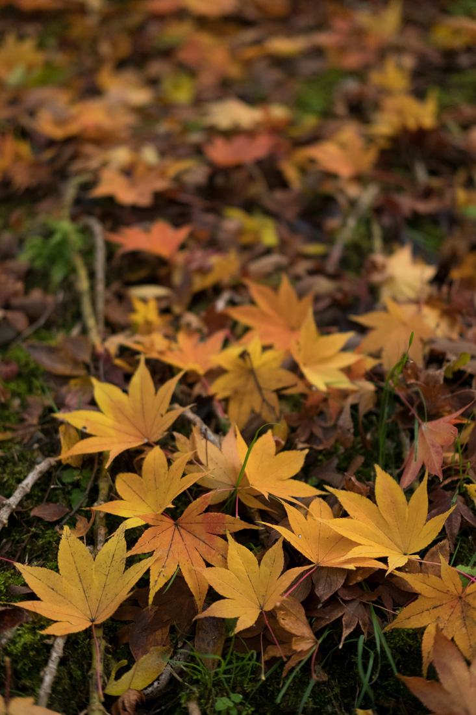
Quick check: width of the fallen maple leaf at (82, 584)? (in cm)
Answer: 6.9 centimeters
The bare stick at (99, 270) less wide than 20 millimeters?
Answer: Yes
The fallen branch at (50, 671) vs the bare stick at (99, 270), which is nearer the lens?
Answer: The fallen branch
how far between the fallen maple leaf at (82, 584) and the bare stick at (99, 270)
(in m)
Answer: 0.283 meters
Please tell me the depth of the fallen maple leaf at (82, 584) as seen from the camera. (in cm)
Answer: 32.1 centimeters
